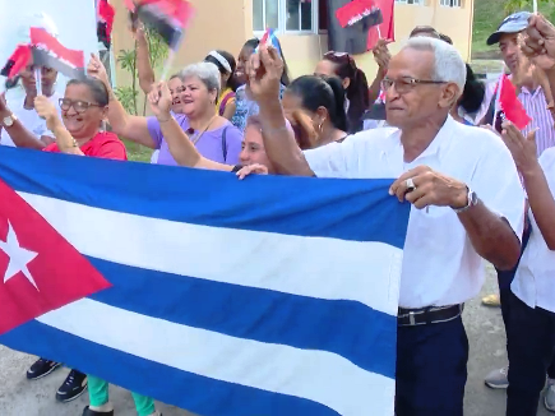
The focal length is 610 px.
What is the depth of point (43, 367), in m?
3.576
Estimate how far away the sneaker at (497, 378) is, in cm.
330.5
